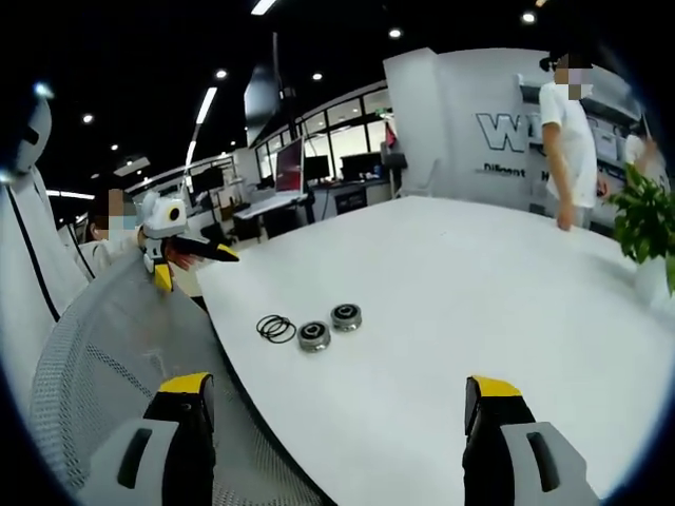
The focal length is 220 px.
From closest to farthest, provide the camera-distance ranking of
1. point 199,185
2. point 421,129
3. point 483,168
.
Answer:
point 483,168
point 421,129
point 199,185

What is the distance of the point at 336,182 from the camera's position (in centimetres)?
241.4

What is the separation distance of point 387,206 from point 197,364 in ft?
3.119

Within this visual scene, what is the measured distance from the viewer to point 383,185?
2.501m

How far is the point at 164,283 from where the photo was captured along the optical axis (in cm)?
23.8

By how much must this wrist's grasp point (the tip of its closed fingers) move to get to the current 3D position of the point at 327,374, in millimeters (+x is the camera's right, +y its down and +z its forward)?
(-18, 53, 99)

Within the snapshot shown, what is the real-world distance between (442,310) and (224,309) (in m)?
0.369

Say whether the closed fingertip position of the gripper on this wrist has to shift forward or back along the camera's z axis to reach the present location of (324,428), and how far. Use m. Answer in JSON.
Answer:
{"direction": "forward", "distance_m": 0.040}

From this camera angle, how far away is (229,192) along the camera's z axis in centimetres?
379.5

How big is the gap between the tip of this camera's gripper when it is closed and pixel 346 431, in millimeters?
89

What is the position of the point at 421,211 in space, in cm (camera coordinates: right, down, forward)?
(32.2, -23.3, 83.1)

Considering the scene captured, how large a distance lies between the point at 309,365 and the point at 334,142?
4294 millimetres

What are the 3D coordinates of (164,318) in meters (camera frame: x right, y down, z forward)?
(-0.249, 0.069, 0.238)

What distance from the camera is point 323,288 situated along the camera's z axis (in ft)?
1.298

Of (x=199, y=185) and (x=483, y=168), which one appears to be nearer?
(x=483, y=168)

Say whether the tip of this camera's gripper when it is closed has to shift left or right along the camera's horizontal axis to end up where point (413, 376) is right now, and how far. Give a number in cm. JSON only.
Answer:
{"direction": "right", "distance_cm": 7.2}

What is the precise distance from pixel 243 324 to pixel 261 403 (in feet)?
0.518

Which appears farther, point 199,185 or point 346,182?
point 199,185

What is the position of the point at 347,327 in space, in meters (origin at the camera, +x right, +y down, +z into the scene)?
(0.009, 0.075, 0.283)

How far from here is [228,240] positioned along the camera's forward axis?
10.687ft

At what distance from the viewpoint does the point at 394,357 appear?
0.232 meters

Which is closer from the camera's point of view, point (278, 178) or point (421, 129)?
point (278, 178)

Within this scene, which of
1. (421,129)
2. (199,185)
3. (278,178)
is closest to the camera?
(278,178)

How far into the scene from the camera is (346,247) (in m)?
0.564

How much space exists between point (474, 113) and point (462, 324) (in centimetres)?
254.9

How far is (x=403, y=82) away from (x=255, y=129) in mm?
2339

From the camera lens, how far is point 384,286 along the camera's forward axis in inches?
14.74
